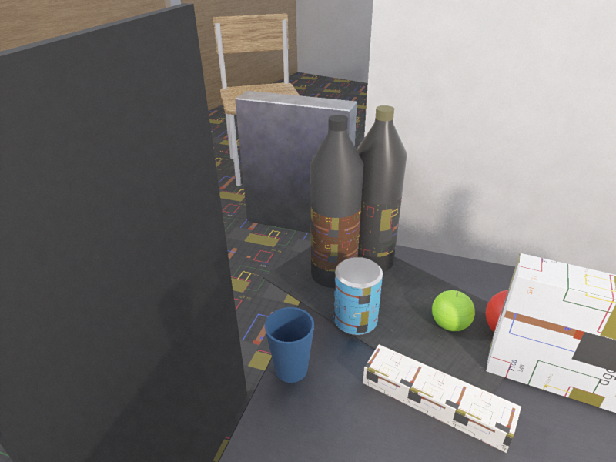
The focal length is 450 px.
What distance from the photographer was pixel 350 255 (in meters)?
0.808

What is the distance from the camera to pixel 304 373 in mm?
672

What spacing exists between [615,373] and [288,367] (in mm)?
433

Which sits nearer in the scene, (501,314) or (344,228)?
(501,314)

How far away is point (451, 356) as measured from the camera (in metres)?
0.705

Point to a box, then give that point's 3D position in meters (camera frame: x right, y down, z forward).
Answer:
(443,397), at (0.181, 0.223, 0.603)

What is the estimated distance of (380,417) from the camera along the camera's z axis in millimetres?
621

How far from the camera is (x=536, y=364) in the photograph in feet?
2.081

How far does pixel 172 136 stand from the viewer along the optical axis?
32.92 inches

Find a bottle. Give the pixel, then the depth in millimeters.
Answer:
[381, 189], 769 millimeters

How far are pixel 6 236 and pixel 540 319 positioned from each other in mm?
684

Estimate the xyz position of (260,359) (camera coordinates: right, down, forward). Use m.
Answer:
(-0.168, 0.454, 1.598)

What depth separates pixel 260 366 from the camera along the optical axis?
1570mm

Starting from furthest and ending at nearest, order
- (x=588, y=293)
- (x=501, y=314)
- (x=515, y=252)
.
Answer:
1. (x=515, y=252)
2. (x=501, y=314)
3. (x=588, y=293)

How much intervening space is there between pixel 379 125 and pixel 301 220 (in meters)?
1.492

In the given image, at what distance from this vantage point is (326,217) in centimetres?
75.5

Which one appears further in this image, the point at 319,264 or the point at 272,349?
the point at 319,264

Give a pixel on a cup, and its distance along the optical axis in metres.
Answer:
(289,353), 0.621 metres

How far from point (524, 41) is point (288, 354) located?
0.810 metres

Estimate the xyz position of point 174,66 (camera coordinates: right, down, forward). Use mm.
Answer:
(-239, -294, 806)
